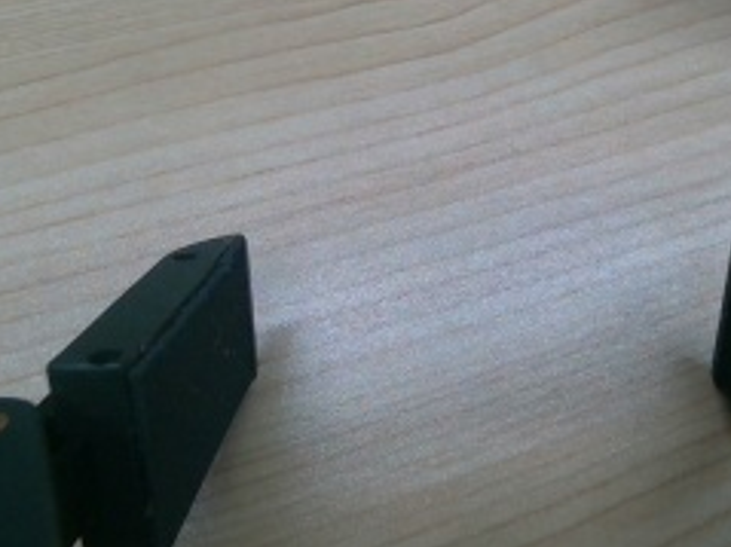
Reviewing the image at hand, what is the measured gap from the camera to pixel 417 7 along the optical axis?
0.144 meters

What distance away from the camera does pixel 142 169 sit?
12.9 cm

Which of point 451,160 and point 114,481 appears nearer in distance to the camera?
point 114,481

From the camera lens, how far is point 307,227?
0.401 ft

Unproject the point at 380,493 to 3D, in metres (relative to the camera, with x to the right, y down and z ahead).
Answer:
(0.003, 0.033, 0.102)

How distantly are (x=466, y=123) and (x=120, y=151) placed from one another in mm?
67

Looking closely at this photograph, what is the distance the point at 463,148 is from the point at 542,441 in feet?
0.187

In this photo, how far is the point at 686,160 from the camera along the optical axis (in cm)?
12.3

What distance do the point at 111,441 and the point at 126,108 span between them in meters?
0.090

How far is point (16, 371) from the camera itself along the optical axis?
0.114 metres

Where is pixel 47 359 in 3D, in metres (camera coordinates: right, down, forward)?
(-0.052, 0.014, 0.114)

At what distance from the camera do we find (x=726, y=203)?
11.9 centimetres

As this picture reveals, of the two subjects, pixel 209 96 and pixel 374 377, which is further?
pixel 209 96

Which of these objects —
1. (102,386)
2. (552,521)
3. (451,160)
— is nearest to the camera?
(102,386)

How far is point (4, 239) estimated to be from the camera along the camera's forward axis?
0.124 metres

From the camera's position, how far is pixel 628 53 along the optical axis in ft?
0.443

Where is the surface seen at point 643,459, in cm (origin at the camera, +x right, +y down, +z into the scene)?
(4.3, 2.9, 10.1)

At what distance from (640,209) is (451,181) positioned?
36mm

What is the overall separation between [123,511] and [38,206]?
0.258 ft

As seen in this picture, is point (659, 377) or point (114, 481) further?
point (659, 377)

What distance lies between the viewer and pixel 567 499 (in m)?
0.099

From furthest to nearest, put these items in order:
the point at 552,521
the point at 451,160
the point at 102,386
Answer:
the point at 451,160 → the point at 552,521 → the point at 102,386

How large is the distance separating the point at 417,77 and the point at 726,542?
9.9 cm
